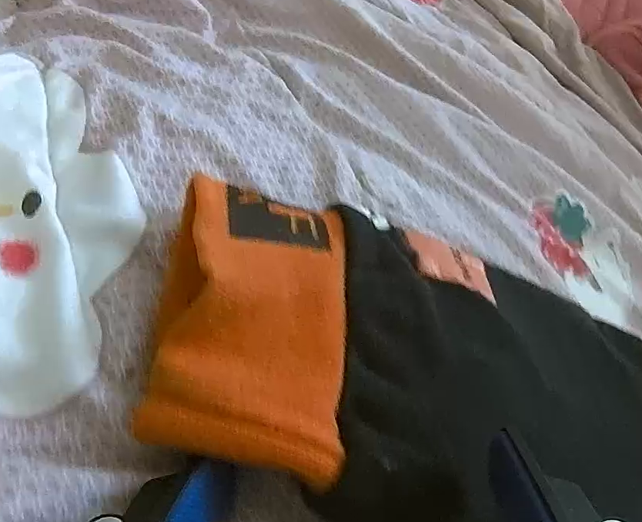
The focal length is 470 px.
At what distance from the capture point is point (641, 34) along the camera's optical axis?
39.7cm

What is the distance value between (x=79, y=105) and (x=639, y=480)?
267mm

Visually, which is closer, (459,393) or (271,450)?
(271,450)

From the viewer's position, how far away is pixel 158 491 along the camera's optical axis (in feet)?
0.278

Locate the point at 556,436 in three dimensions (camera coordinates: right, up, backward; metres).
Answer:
(0.086, -0.062, -0.149)

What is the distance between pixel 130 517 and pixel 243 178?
114 millimetres

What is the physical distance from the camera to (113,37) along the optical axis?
0.176 m

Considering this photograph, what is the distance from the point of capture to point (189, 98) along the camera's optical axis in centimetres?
17.1

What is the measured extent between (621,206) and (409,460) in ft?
0.947

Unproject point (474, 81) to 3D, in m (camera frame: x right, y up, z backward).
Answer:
(0.093, 0.114, -0.272)

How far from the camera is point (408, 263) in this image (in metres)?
0.159

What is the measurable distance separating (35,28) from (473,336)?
0.719 feet

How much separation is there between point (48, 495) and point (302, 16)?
9.59 inches

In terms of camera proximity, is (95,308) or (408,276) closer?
(95,308)

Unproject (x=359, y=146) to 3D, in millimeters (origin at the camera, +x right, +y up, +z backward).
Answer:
(16, 51, -207)

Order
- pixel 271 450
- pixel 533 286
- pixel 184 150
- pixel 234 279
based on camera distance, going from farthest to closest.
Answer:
pixel 533 286, pixel 184 150, pixel 234 279, pixel 271 450

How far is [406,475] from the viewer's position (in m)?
0.112

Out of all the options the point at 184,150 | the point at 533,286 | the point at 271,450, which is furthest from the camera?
the point at 533,286

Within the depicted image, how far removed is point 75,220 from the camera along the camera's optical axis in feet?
0.402

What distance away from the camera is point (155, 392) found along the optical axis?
0.099 metres

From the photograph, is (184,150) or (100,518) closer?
(100,518)

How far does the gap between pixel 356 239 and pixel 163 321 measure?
0.220ft

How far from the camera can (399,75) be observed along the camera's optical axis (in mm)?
248
